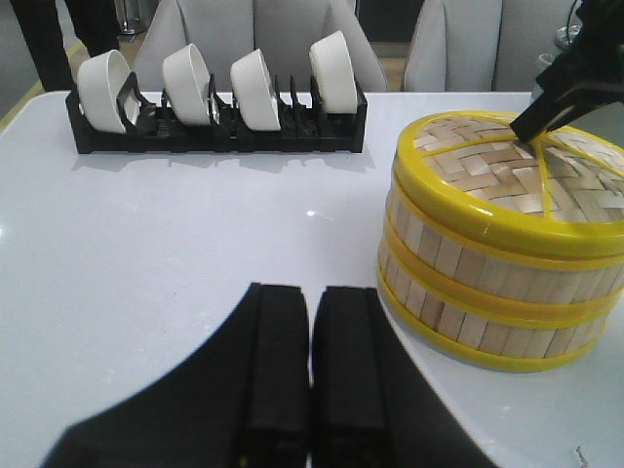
Q1. Find the distance between point x=570, y=214 and the camera. Use centimetres. No need to be exact. Digits only.
A1. 35

Q2. Point x=598, y=265 and point x=387, y=306: which of them is farther from the lens?
A2. point x=387, y=306

Q3. Looking at this photo, what's the depth of point x=277, y=230 in centimetres? No need to be exact. Digits only.
A3. 55

Q4. Point x=203, y=245 is how far from the camera in centimetres? No need to be exact. Digits only.
A4. 52

